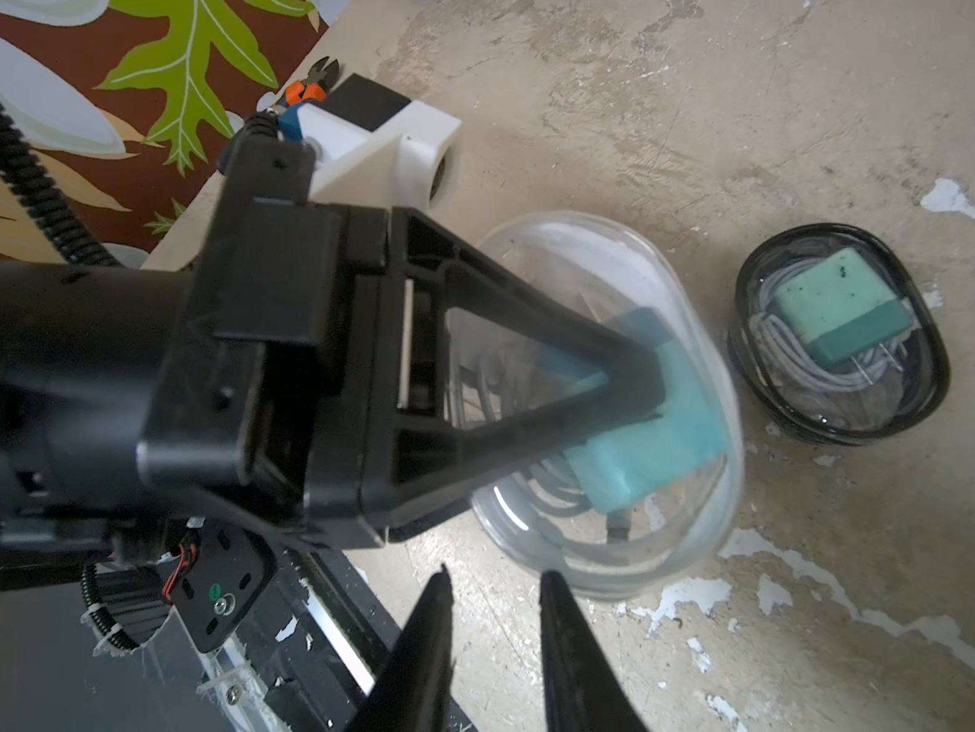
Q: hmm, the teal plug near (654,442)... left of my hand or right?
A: Right.
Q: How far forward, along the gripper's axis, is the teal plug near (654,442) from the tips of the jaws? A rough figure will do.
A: Around 3 centimeters.
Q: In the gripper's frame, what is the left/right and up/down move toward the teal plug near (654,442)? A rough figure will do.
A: Right: 4 centimeters and up: 2 centimeters.
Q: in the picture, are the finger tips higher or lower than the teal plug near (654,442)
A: Lower.
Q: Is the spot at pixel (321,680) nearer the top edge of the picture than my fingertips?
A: No.
